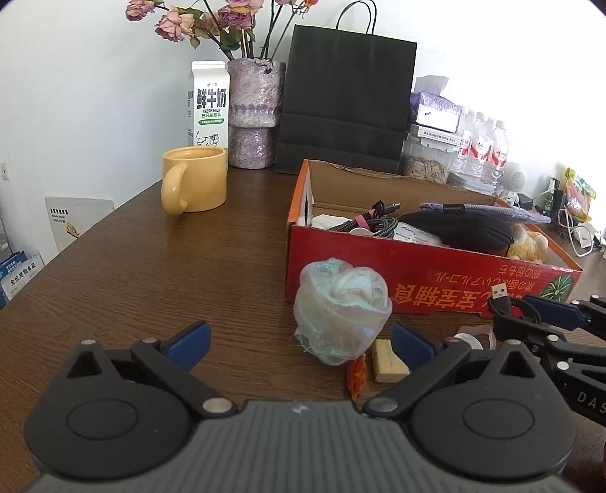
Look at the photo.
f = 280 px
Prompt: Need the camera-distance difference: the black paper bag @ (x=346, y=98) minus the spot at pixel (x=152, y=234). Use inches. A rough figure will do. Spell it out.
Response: eight inches

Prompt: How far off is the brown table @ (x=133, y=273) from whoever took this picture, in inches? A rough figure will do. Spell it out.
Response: ten inches

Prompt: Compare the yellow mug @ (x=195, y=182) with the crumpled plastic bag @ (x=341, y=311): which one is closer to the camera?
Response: the crumpled plastic bag

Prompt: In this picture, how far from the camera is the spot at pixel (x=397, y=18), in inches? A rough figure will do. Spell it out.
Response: eighteen inches

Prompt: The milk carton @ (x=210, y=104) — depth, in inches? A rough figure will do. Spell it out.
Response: eighteen inches

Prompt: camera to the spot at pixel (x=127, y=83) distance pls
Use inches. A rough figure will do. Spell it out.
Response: twenty-three inches

